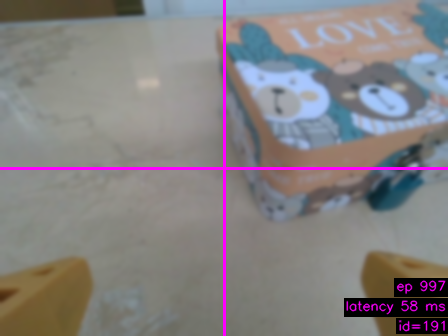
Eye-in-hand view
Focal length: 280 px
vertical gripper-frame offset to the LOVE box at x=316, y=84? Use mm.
up by 47
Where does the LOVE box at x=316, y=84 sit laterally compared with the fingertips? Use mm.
right by 48
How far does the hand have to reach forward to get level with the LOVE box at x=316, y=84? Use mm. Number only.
85
